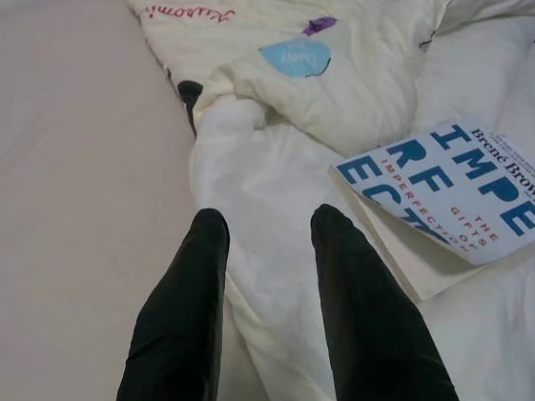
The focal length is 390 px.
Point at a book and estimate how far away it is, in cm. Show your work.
Position in the image: (448, 191)
Edges: (415, 136), (482, 266)
Size in pixels = √((482 − 415)² + (266 − 136)²) = 146 px
Real size ≈ 13.9 cm
Depth = focal length × real size ÷ size in pixels = 390 × 13.9 ÷ 146 = 37.1 cm
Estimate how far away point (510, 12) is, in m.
0.531
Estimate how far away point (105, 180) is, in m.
0.482
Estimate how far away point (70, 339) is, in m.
0.375
